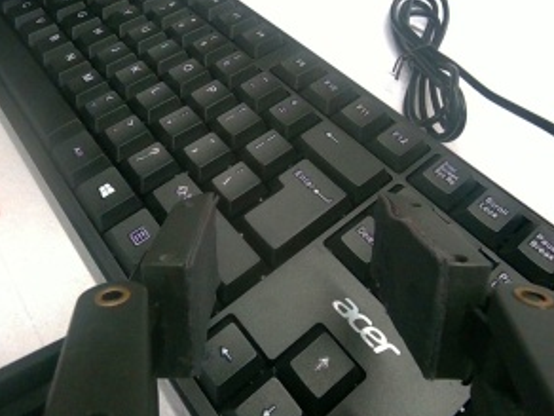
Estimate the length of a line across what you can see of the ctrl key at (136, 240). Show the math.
Actual size ≈ 1.7 cm
Edges: (116, 255), (157, 225)
Apparent size = √((157 − 116)² + (255 − 225)²) = 51 px
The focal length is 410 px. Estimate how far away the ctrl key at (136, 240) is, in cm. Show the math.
Depth = focal length × actual size ÷ apparent size = 410 × 1.7 ÷ 51 = 13.7 cm
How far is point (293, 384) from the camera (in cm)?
11.3
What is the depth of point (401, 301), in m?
0.085
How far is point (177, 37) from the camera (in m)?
0.198
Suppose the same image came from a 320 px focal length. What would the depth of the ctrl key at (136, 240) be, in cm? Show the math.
Depth = focal length × actual size ÷ apparent size = 320 × 1.7 ÷ 51 = 10.7 cm
